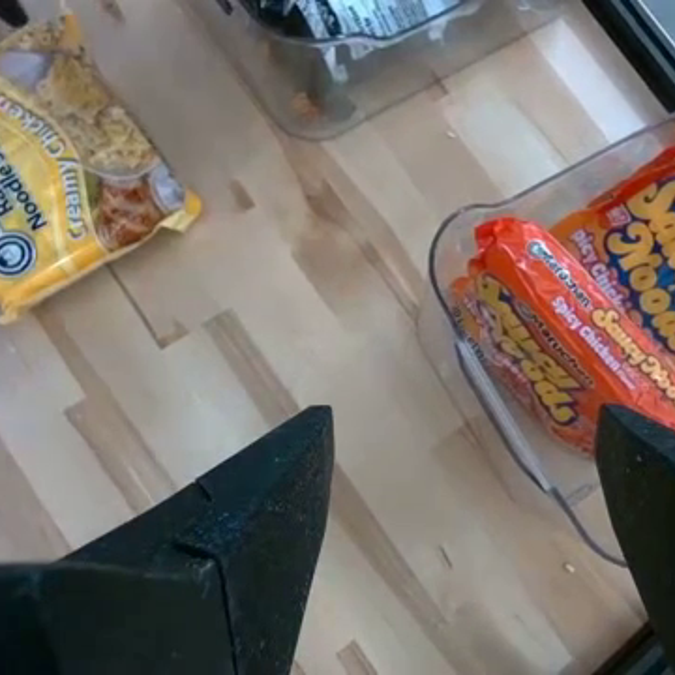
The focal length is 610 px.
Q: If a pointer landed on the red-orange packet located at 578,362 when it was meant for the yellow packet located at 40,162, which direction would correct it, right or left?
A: Left.
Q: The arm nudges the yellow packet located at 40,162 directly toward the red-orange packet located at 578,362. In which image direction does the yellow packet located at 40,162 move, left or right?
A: Right.
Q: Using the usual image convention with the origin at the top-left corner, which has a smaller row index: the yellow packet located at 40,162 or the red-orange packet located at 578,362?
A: The yellow packet.
